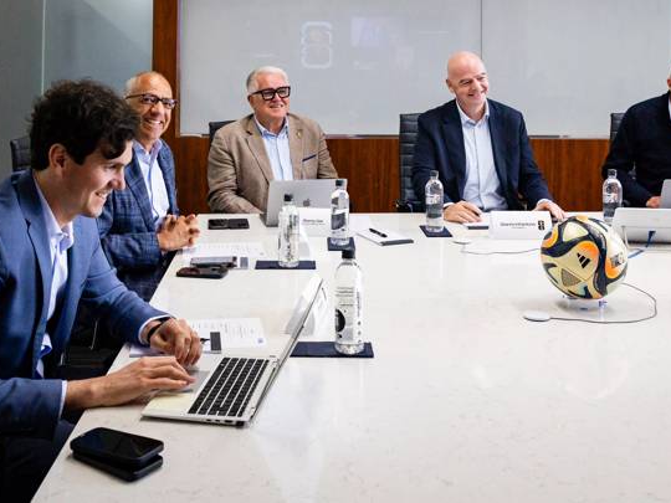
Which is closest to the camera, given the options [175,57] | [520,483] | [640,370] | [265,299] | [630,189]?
[520,483]

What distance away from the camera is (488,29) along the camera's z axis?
5518mm

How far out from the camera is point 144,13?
5342 millimetres

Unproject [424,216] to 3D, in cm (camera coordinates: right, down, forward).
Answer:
(42, -16, 370)

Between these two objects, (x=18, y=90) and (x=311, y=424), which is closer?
(x=311, y=424)

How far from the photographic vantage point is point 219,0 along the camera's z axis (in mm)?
5402

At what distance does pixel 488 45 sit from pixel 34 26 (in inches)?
119

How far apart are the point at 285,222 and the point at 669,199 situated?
1.66 metres

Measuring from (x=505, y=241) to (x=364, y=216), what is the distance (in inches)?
31.4

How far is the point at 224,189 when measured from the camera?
4.03 meters

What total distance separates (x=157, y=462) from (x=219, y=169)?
3028mm

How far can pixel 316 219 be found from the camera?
3.13 metres

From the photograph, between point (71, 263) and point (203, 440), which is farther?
point (71, 263)

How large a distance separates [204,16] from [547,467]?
4.85 m

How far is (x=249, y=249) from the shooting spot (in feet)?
9.32

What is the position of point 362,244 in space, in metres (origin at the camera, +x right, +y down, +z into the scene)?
(0.10, -0.03, 2.98)

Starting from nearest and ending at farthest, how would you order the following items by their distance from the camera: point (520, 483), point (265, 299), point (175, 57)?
point (520, 483), point (265, 299), point (175, 57)

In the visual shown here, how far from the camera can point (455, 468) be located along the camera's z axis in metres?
1.13

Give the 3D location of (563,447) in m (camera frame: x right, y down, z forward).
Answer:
(0.35, 0.30, 1.20)

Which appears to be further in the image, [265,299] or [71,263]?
[265,299]

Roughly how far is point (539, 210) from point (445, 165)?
807 mm

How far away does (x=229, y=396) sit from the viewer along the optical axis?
139 cm

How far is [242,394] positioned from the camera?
140 centimetres
